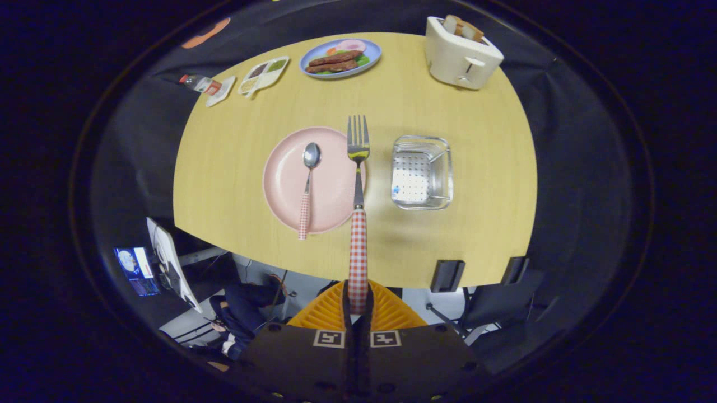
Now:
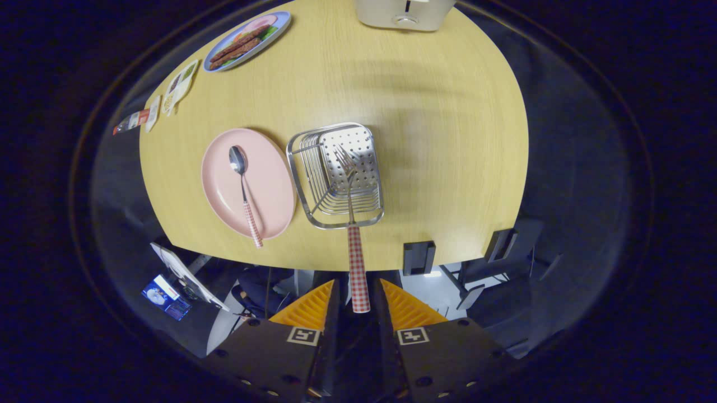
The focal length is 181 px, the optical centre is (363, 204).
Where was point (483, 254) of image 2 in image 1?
[501, 278]
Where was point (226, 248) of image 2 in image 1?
[245, 242]
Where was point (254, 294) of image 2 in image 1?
[236, 308]
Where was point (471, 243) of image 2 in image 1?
[492, 266]
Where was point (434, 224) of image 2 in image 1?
[465, 245]
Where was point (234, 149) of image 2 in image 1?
[313, 145]
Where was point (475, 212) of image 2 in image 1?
[496, 237]
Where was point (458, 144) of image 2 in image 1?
[488, 179]
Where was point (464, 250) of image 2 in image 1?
[486, 272]
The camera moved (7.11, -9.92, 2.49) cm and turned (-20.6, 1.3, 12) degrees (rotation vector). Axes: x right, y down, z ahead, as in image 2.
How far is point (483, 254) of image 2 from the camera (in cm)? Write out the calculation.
Same point in image 1: (501, 278)
Lens distortion: too large to triangulate
Depth by eye: about 29.8 cm
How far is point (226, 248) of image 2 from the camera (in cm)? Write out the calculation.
Same point in image 1: (245, 242)
Lens distortion: too large to triangulate
Depth by eye: about 34.0 cm
